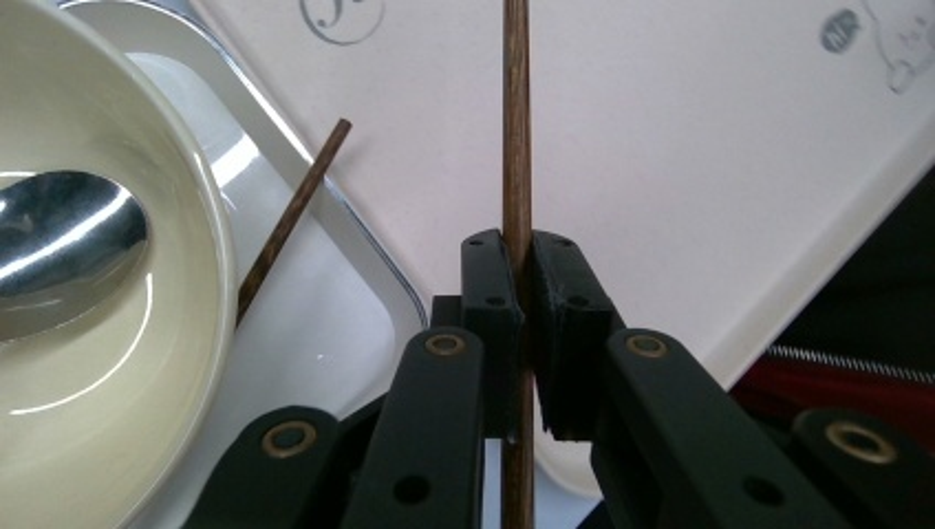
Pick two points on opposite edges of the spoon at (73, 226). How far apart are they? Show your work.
Physical size ≈ 3.9 cm
Edge pixels: (73, 173), (73, 318)
Size in the image = 318 − 173 = 145 px
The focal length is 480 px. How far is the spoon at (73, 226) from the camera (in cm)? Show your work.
Depth = focal length × physical size / size in the image = 480 × 3.9 / 145 = 12.9 cm
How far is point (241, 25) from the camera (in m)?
0.155
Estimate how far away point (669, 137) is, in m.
0.213
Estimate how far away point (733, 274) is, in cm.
22.4
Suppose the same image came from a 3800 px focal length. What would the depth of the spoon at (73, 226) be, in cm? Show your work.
Depth = focal length × physical size / size in the image = 3800 × 3.9 / 145 = 102.2 cm
